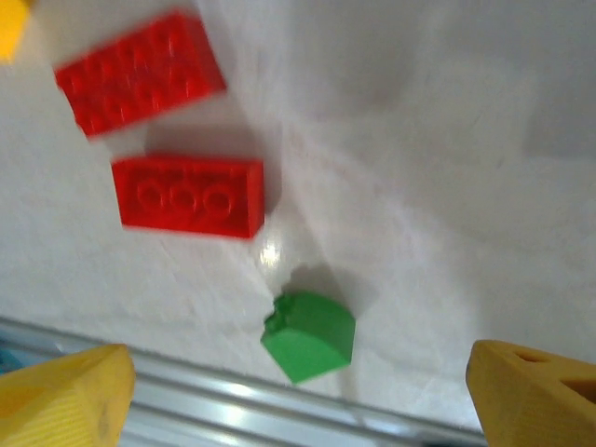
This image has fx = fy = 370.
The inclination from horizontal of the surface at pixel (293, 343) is 1 degree.
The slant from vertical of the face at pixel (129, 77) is 89 degrees.
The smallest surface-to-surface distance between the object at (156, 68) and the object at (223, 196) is 1.2 cm.
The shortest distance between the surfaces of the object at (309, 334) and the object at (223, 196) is 3.7 cm.
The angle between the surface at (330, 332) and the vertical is 2 degrees.
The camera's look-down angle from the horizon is 65 degrees.
